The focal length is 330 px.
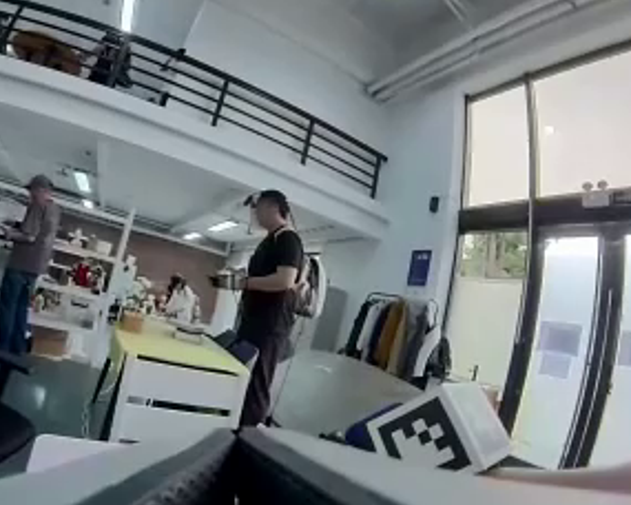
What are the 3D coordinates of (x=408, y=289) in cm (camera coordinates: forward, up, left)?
(423.0, -44.9, -117.2)

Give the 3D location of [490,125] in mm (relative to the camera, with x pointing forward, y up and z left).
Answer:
(4281, 1679, -2372)

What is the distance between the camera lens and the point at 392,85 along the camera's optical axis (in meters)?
5.011

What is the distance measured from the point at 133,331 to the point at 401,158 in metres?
4.440

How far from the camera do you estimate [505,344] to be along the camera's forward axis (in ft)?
11.130

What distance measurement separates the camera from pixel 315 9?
4558 millimetres

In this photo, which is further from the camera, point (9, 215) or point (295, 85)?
point (295, 85)

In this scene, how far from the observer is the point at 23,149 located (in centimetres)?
350.7

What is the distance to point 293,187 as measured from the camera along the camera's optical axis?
13.428 ft

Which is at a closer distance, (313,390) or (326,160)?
(313,390)

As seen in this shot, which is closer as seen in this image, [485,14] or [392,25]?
[485,14]

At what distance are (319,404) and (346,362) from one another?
54.1cm

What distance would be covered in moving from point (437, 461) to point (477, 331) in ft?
13.016

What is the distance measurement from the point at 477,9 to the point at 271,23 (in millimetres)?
2861

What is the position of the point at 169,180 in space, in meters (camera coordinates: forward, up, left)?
(4.237, 1.023, 1.973)

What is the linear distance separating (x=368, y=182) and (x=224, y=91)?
246.2 centimetres

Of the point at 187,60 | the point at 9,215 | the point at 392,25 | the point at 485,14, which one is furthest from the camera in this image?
the point at 392,25

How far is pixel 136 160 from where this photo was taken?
12.034ft

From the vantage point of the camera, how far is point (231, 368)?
1.538 m

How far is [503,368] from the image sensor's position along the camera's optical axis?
3.313m

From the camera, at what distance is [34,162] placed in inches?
155.25

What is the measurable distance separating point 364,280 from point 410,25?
159.90 inches

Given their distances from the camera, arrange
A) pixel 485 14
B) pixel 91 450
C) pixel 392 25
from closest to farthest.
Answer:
pixel 91 450
pixel 485 14
pixel 392 25
